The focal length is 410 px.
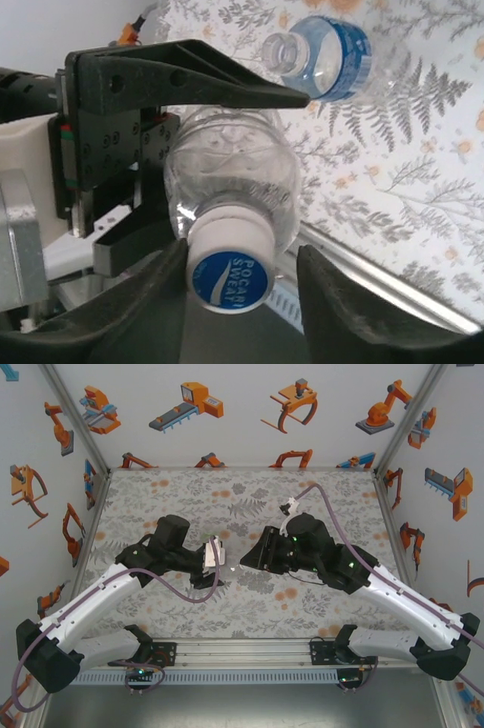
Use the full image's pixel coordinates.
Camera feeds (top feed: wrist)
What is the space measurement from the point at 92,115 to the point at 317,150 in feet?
1.067

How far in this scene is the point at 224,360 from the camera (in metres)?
0.632

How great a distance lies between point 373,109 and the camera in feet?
1.357

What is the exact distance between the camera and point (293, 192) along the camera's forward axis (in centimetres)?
16.6

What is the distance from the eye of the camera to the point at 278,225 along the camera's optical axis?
0.157m

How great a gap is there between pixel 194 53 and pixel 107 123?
69mm

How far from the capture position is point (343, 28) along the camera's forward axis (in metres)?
0.316

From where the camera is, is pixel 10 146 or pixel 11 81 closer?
pixel 10 146

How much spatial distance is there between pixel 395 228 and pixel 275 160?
28.2 cm

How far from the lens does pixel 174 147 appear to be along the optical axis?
0.185 m

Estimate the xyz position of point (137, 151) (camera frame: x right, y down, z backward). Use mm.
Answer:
(-56, -16, -224)

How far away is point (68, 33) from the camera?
67.7cm

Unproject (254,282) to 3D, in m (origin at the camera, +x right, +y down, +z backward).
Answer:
(0.004, 0.032, -0.132)

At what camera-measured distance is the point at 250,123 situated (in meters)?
0.187

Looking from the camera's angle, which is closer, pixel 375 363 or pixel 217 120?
pixel 375 363

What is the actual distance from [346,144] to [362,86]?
0.103m

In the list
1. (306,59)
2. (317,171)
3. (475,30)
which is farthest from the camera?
(317,171)
